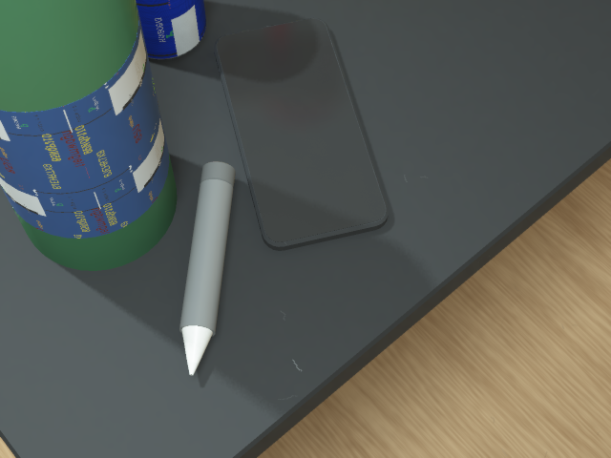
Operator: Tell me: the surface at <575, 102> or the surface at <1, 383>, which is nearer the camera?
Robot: The surface at <1, 383>
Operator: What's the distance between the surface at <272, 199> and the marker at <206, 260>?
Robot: 5.5 centimeters
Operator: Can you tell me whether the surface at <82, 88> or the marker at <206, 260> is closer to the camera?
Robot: The surface at <82, 88>
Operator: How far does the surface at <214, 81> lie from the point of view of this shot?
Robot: 59.9 centimeters
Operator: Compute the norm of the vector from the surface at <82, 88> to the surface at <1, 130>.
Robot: 4.4 centimeters
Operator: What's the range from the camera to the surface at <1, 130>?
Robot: 41.8 centimeters
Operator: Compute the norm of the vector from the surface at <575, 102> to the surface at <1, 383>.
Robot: 36.5 centimeters
